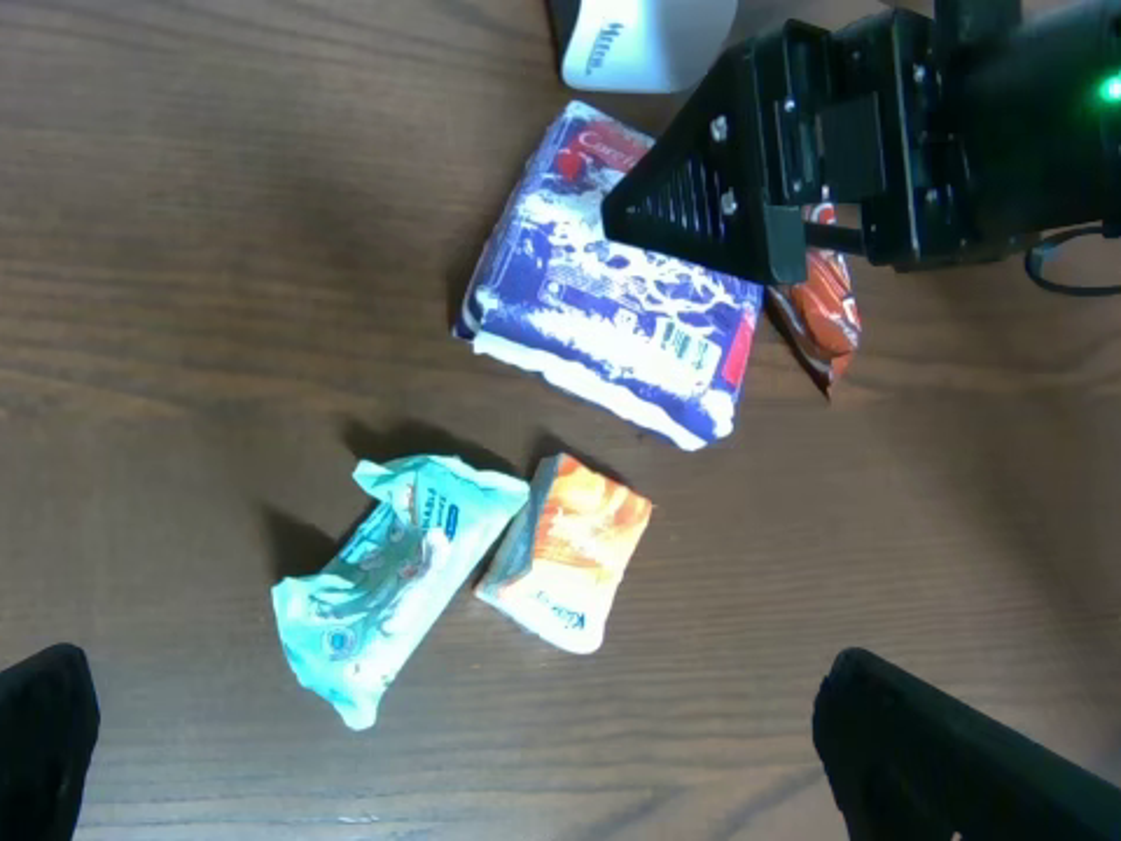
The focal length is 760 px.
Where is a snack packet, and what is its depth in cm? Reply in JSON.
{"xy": [552, 580], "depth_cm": 31.8}
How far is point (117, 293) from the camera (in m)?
0.34
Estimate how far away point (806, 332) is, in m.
0.39
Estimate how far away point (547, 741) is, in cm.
33.2
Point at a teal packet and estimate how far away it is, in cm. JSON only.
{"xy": [356, 610], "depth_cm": 29.5}
